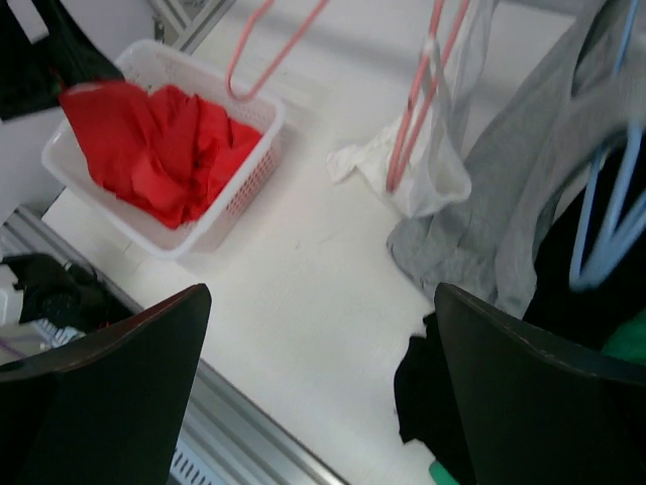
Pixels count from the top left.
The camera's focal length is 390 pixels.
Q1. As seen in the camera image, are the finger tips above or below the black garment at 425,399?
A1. The finger tips appear above the black garment at 425,399 in the camera image.

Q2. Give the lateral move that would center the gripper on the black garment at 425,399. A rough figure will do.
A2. Maybe 12 centimeters right.

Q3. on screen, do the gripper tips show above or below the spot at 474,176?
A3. The gripper tips appear below the spot at 474,176 in the photo.

